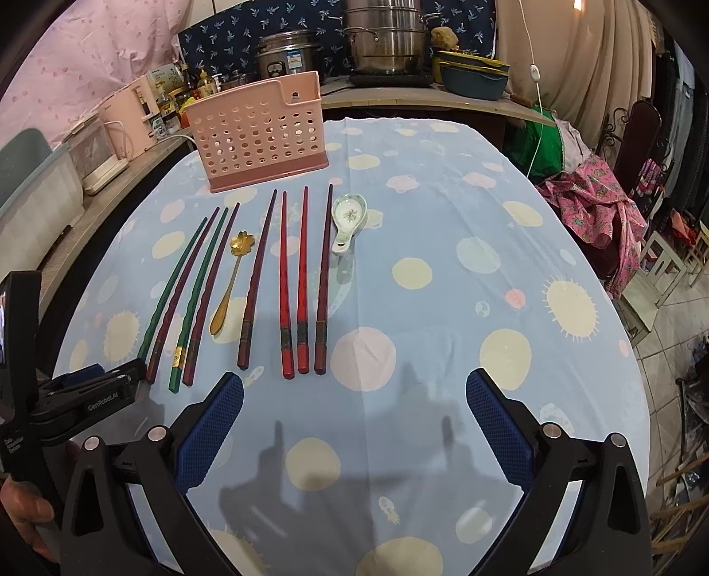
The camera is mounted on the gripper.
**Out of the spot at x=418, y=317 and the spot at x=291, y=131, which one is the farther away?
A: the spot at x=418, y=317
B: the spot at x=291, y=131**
B

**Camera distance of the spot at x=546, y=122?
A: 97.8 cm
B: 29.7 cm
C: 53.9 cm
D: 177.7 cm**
C

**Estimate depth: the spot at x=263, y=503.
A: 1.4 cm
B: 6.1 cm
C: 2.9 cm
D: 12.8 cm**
D

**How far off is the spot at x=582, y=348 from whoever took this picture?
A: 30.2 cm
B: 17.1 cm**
B

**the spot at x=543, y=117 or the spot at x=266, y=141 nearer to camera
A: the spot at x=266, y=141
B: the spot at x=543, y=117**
A

